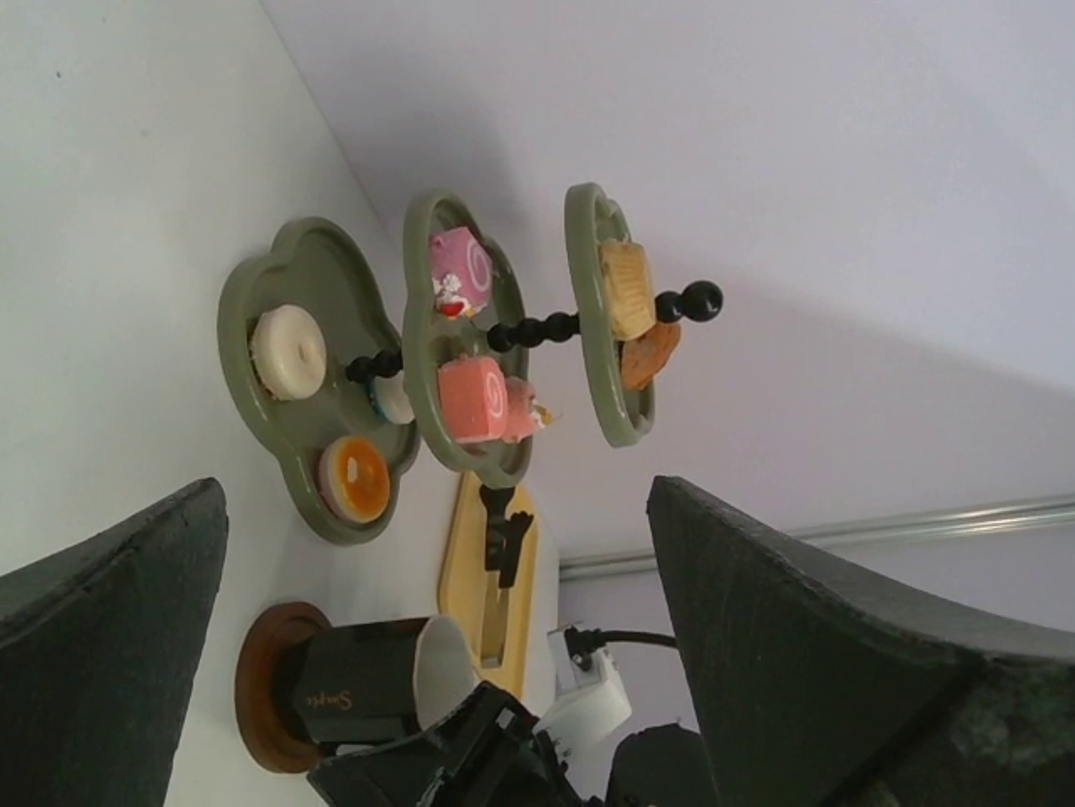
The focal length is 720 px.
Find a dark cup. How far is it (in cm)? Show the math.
Location: (375, 680)
Edges: (273, 696), (474, 671)
Span in pixels = sqrt((474 - 273)^2 + (696 - 671)^2) = 203 px
True span: about 13.0 cm
Depth = focal length * true span / span in pixels = 720 * 13.0 / 203 = 46.1 cm
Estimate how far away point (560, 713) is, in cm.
37.4
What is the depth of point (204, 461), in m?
0.464
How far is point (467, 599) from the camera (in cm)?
77.3
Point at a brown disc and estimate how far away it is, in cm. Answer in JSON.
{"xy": [291, 622], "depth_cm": 49.8}
